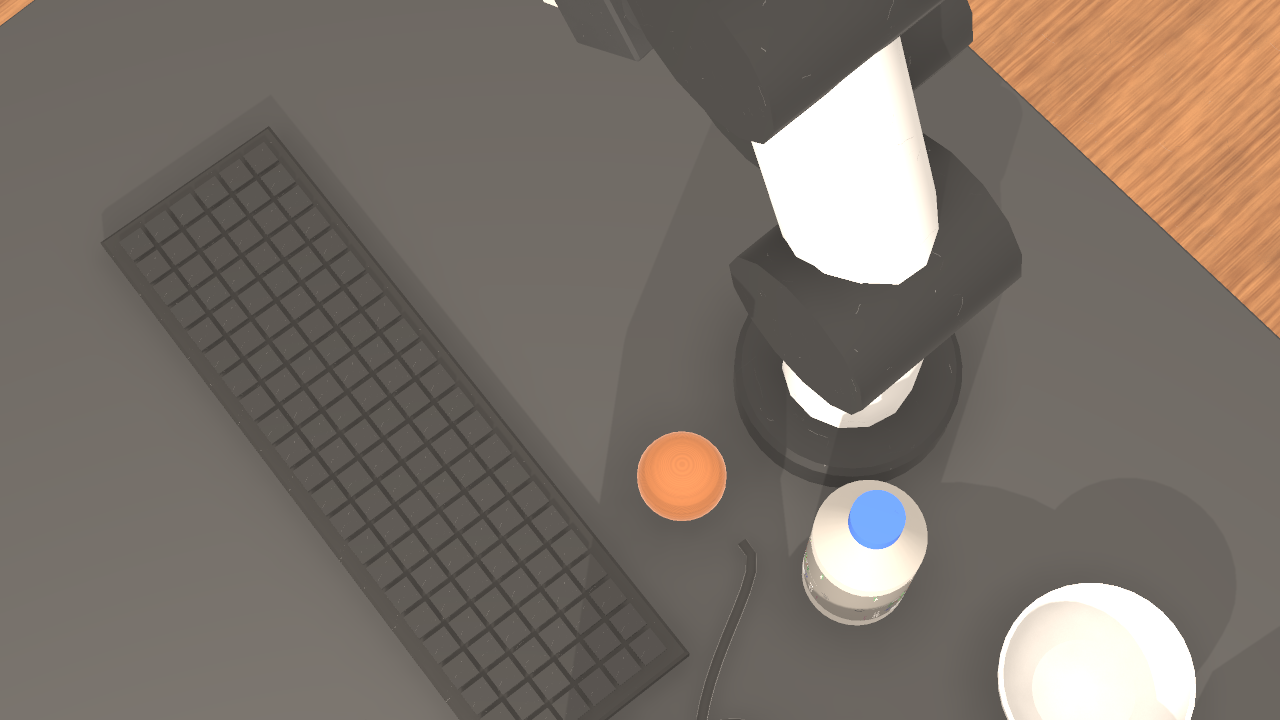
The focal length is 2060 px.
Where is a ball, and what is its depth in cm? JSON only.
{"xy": [681, 476], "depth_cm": 120.8}
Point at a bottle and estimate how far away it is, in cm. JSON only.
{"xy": [863, 551], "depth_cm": 112.4}
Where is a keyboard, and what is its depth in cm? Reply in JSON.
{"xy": [391, 447], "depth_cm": 125.6}
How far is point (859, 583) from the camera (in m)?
1.138
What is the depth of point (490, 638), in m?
1.216
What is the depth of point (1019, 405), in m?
1.275
